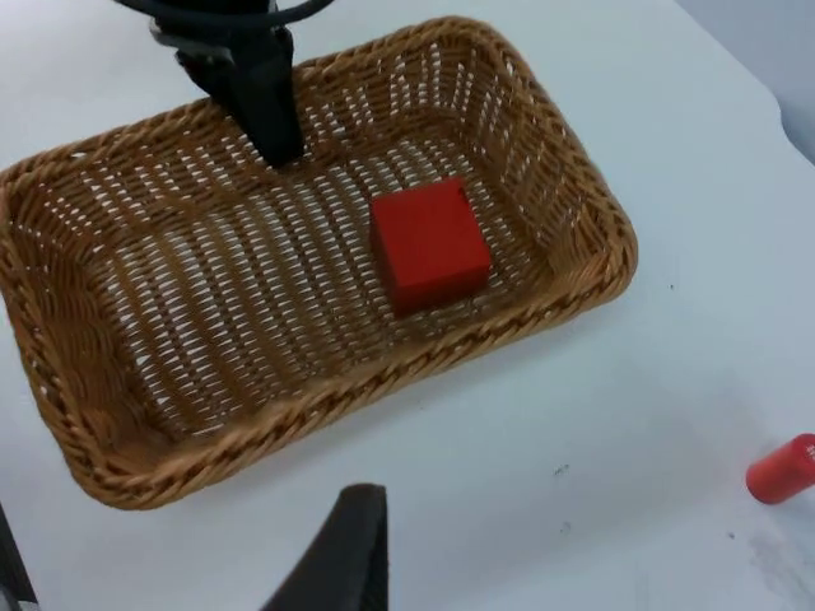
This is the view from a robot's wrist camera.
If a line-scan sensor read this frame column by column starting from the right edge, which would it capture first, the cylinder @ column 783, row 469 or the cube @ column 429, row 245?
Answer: the cylinder
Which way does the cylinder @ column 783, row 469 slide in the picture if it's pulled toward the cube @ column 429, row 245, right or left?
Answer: left
